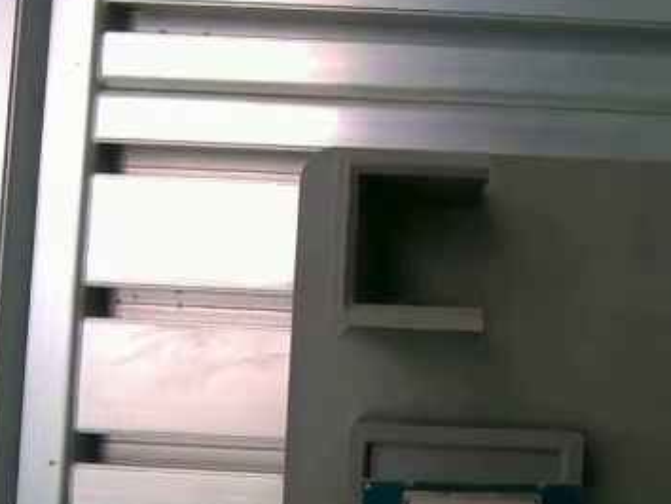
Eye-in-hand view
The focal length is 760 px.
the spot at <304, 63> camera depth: 21.5 cm
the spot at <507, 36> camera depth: 20.9 cm
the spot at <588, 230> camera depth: 19.4 cm
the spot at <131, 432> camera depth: 21.1 cm
